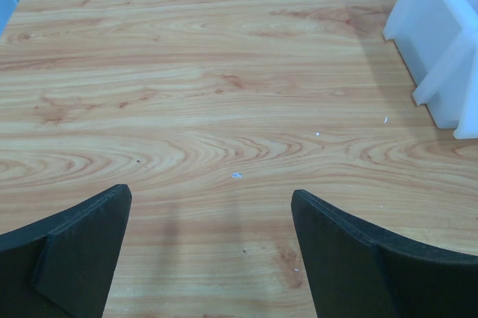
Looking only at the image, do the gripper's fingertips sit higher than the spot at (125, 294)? Yes
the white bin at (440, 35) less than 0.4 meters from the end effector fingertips Yes
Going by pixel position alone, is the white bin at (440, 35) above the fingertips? Yes
